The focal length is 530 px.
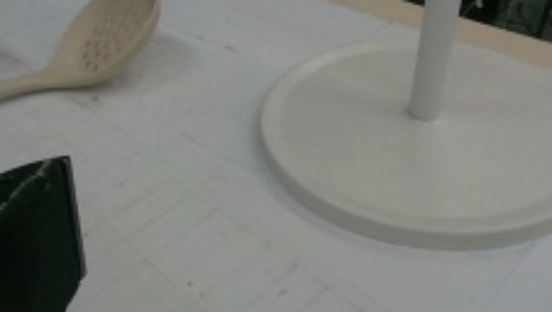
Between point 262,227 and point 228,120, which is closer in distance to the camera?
point 262,227

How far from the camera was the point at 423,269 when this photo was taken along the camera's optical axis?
9.99 inches

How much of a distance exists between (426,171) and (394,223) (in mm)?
44

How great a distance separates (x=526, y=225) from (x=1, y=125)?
33.6 cm

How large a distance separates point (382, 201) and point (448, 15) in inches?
4.27

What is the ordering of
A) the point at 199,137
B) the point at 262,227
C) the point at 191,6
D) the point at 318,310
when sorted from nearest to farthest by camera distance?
the point at 318,310 → the point at 262,227 → the point at 199,137 → the point at 191,6

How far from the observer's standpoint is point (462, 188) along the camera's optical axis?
10.96 inches

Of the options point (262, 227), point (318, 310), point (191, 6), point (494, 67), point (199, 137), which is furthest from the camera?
point (191, 6)

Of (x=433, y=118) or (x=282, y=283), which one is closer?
(x=282, y=283)

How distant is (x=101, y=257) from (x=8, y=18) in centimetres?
35.5

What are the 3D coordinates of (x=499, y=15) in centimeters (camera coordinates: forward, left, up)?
(165.1, -69.6, 43.8)

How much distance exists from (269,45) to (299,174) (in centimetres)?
18.3

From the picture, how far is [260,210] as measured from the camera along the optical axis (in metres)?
0.289

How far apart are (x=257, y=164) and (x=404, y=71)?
5.24 inches

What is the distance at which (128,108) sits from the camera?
377mm

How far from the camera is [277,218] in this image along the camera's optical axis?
0.284 meters

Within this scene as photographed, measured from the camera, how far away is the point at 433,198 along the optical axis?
274 millimetres

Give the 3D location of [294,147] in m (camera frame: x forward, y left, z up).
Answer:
(0.313, -0.011, 0.005)

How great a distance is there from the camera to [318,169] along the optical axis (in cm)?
29.7

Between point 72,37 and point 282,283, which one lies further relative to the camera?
point 72,37

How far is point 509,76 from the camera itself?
0.365m

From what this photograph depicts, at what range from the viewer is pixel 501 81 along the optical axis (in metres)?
0.360

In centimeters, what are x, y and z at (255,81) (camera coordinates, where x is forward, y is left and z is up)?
(40.0, 1.6, 5.6)
